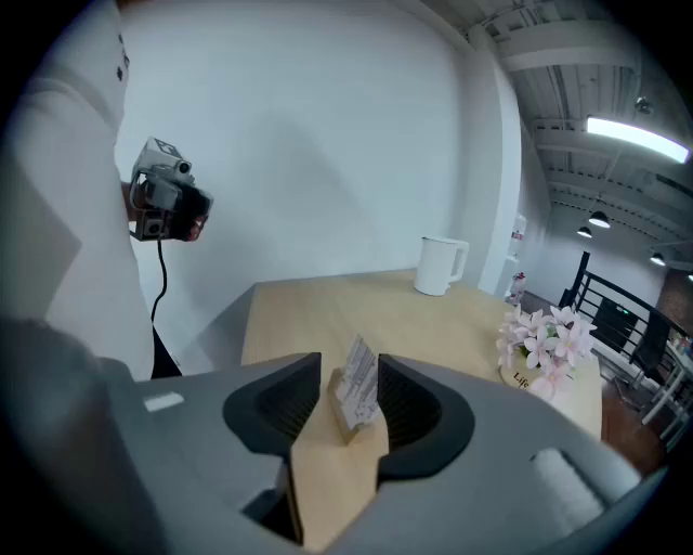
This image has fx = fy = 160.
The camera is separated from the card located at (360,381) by 175 millimeters.
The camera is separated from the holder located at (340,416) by 209 millimeters.
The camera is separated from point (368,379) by 161 millimeters.
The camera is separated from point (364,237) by 754 millimeters.
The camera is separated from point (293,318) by 448 millimeters.
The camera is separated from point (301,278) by 700 millimeters.
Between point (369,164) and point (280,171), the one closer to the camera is point (280,171).
